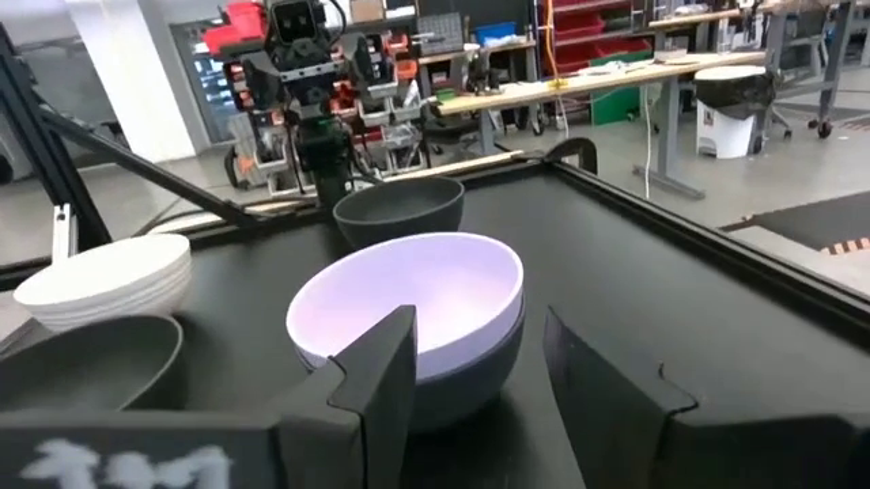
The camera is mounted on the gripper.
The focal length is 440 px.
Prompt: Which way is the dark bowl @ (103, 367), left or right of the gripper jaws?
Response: left

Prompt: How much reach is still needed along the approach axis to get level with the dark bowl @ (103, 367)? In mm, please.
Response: about 185 mm

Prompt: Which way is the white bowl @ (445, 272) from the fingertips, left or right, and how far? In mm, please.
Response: 5 mm to the left

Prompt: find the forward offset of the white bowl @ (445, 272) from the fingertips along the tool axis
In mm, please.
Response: about 208 mm

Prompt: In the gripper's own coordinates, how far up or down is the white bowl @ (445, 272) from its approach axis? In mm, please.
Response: 80 mm down

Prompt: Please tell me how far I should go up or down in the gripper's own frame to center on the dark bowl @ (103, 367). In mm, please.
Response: 150 mm down

